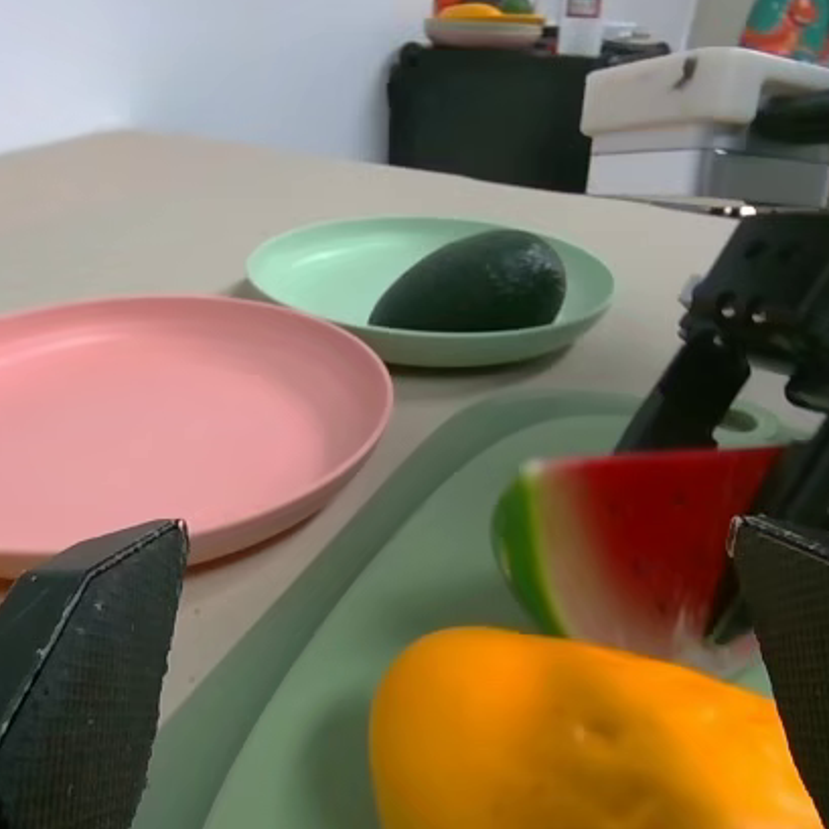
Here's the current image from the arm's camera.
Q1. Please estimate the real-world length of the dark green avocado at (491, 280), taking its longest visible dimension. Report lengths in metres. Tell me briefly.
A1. The length of the dark green avocado at (491, 280) is about 0.080 metres.

